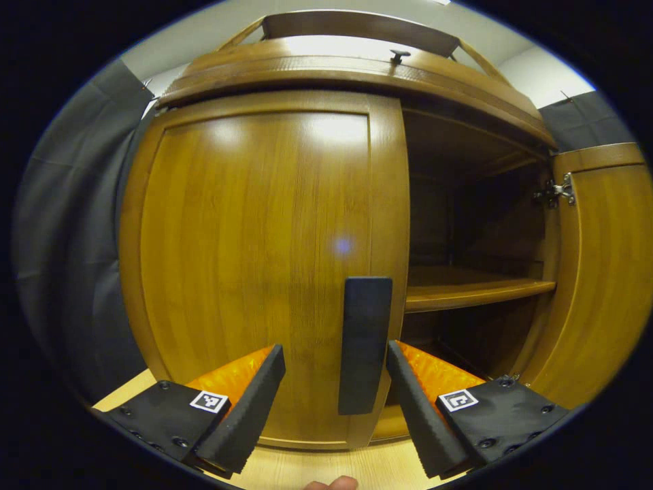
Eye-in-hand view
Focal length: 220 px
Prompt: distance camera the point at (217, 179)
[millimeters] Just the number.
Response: 153

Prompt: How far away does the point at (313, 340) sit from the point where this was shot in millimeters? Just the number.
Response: 165

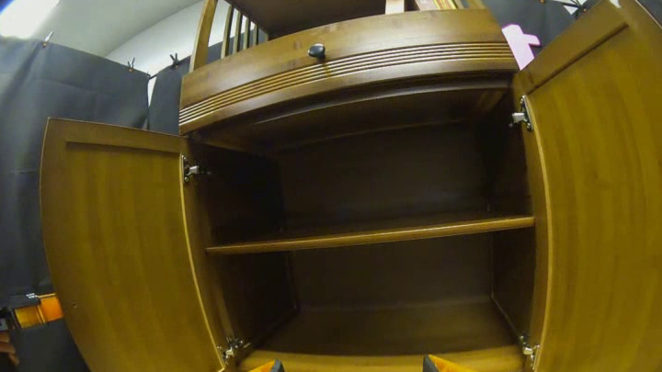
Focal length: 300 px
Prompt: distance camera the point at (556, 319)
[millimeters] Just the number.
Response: 251

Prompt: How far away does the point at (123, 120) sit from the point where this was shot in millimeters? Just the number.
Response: 1065

